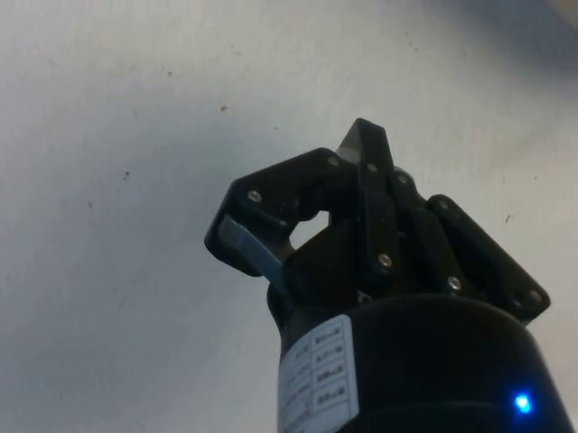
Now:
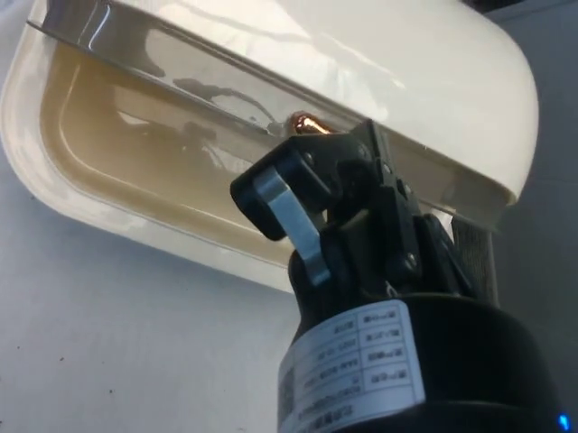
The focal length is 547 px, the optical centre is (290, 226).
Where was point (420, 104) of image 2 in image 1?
out of view
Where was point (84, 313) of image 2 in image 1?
[268, 47]
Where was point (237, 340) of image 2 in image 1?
[455, 146]
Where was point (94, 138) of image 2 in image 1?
out of view
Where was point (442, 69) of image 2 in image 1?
out of view
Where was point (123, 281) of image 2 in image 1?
[333, 12]
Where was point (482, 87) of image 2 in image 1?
out of view
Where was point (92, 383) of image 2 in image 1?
[254, 155]
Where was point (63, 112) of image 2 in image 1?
out of view
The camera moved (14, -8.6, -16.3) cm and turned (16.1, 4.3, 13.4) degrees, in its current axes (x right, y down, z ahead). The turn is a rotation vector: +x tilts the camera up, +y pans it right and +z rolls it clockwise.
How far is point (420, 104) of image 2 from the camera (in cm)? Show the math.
In image 1: out of view, so can't triangulate
Estimated depth: about 29.0 cm
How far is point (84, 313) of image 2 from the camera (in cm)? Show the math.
In image 1: (268, 47)
Lens distortion: small
Corrected for the turn = (268, 47) rotated by (-16.1, -4.3, -13.4) degrees = (207, 219)
Shift in x = 207 - 84 = 123 px
Pixels from centre = 207 - 290 = -83 px
Depth = (focal length * move right - pixels from centre * move ahead) / shift = (547 * 14 - (-83) * (-16.3)) / 123 = (7658 - 1352.9) / 123 = 6305.1 / 123 = 51.3 cm
